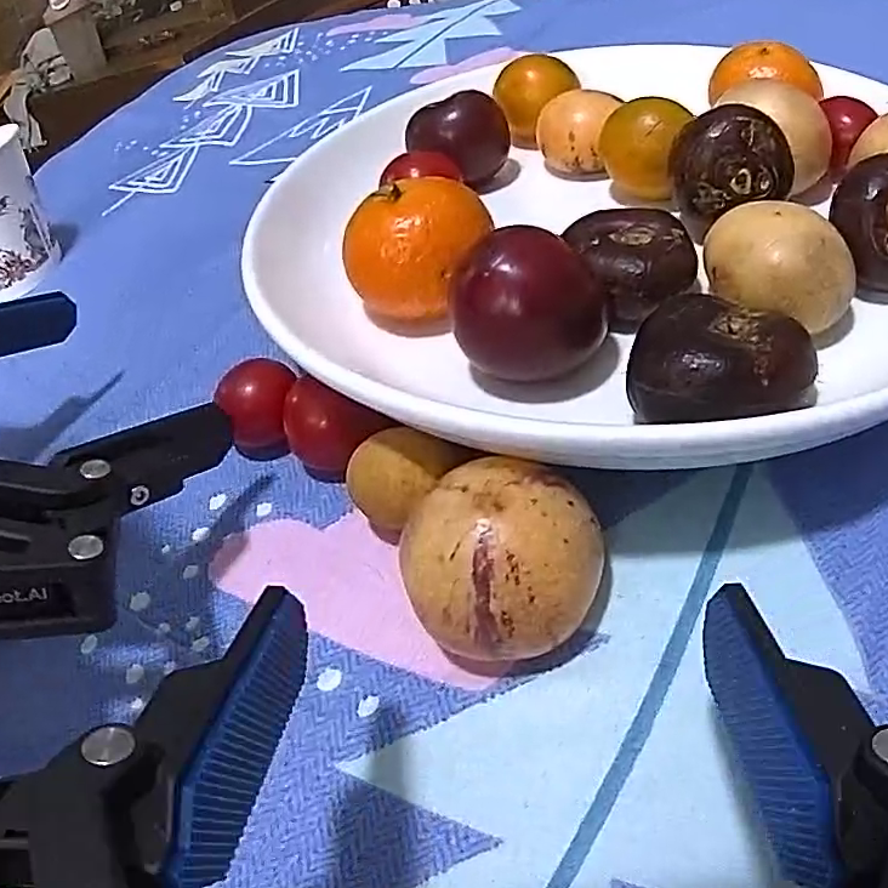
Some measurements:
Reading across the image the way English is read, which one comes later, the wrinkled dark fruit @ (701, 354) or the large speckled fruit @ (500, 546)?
the wrinkled dark fruit
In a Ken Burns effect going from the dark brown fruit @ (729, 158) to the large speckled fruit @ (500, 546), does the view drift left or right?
left
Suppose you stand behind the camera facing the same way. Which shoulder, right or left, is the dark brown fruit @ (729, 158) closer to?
right
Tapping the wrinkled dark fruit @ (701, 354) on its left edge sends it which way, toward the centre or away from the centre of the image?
away from the centre
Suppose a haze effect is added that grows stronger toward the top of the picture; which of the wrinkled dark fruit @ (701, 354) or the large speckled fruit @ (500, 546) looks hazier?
the wrinkled dark fruit
